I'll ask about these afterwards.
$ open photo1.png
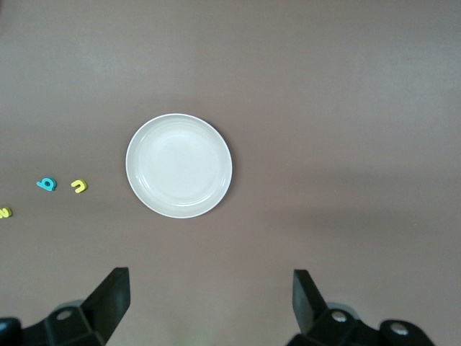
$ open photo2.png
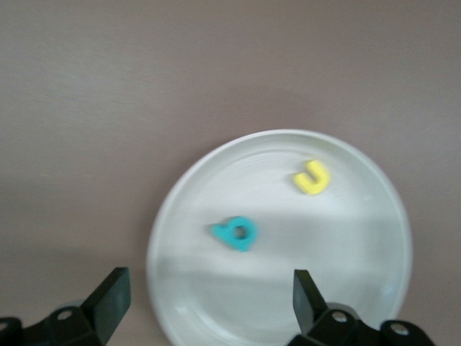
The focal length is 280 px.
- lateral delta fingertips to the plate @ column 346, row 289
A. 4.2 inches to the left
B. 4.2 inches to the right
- B
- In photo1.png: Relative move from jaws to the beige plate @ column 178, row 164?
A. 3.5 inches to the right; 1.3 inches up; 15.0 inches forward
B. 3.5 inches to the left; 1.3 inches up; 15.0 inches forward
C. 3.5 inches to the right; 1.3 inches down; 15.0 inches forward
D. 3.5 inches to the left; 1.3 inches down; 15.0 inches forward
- B
